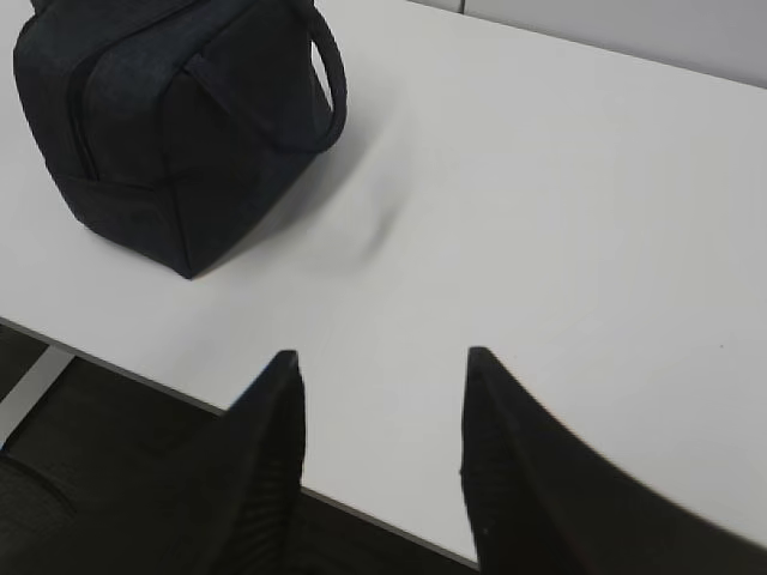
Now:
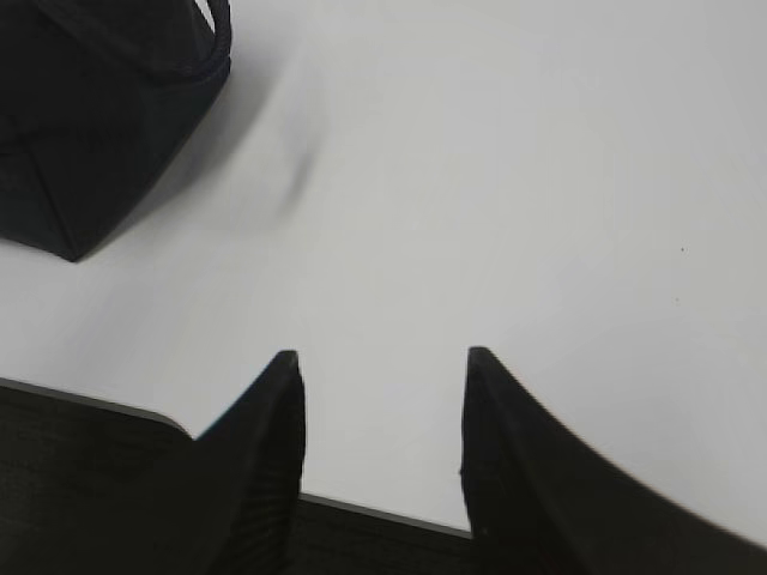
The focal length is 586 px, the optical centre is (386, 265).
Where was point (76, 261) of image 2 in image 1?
[190, 279]
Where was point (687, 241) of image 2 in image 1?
[724, 336]
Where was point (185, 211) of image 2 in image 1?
[281, 248]
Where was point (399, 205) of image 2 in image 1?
[464, 267]
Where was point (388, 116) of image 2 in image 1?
[465, 186]
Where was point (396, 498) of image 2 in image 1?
[427, 523]
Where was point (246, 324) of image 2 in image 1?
[320, 352]
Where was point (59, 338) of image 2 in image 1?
[169, 341]
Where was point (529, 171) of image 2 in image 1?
[585, 252]
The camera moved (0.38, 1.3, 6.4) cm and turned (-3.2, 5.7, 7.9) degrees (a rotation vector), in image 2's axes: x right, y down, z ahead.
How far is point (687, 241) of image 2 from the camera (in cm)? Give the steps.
Match in image 1: (724, 336)
Lens distortion: small
Corrected for the turn = (724, 336) rotated by (3.2, -5.7, -7.9) degrees = (653, 260)
Parallax in x = 653 − 687 = -34 px
Pixels from centre = 653 − 386 = 267 px
Depth = (focal length × move right − pixels from centre × move ahead) ÷ parallax = (586 × 0.38 − 267 × 6.4) ÷ (-34) = (222.68 − 1708.8) ÷ (-34) = -1486.12 ÷ (-34) = 43.7 cm
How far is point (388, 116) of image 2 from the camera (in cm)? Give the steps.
Match in image 1: (465, 186)
Lens distortion: small
Corrected for the turn = (465, 186) rotated by (3.2, -5.7, -7.9) degrees = (393, 147)
Parallax in y = 147 − 116 = 31 px
Pixels from centre = 147 − 265 = -118 px
Depth = (focal length × move down − pixels from centre × move ahead) ÷ parallax = (586 × 1.3 − (-118) × 6.4) ÷ 31 = (761.8 − (-755.2)) ÷ 31 = 1517 ÷ 31 = 48.9 cm
